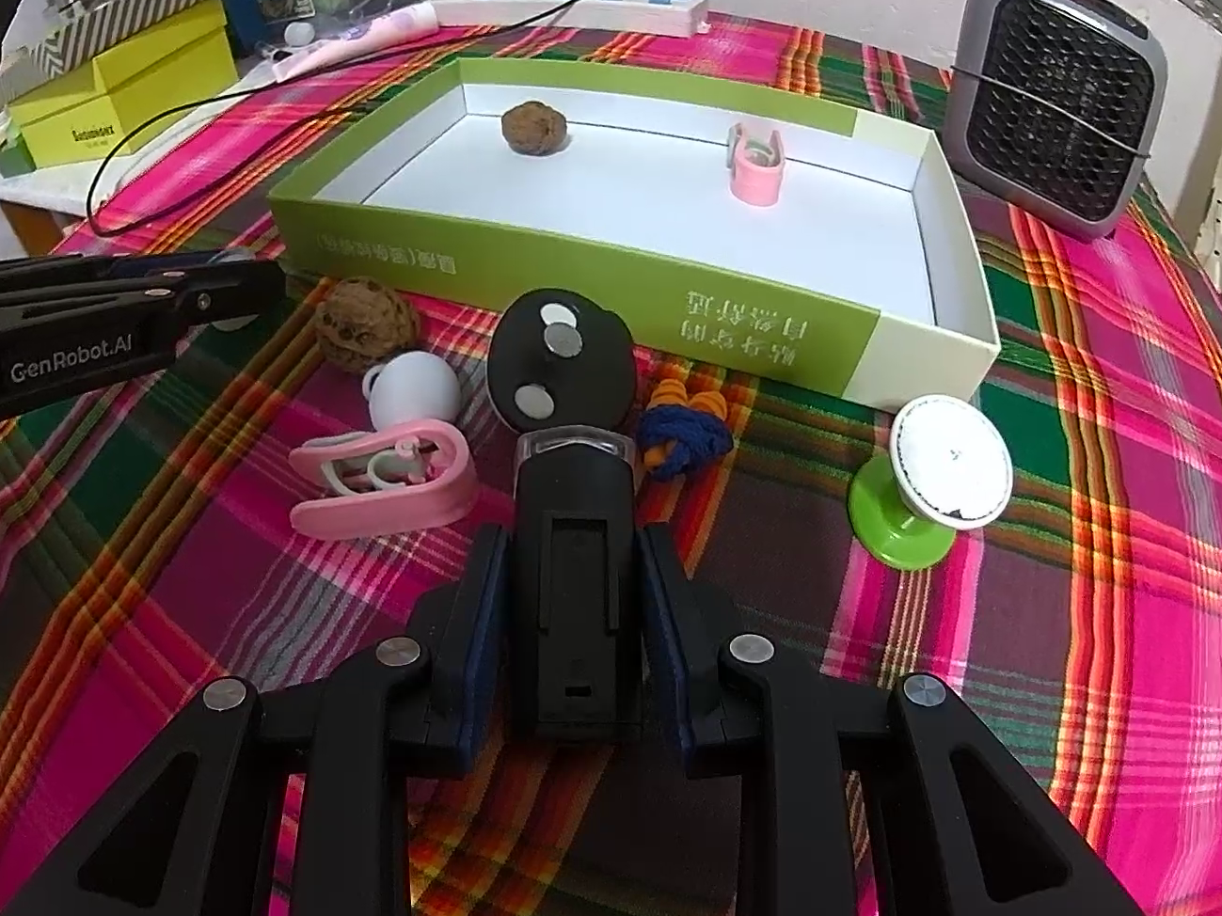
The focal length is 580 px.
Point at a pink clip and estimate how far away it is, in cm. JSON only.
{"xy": [369, 487], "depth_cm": 13.9}
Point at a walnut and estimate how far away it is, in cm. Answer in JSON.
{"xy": [531, 126], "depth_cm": 23.6}
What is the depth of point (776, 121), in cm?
23.2
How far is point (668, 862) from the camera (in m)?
0.09
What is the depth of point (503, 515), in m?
0.14
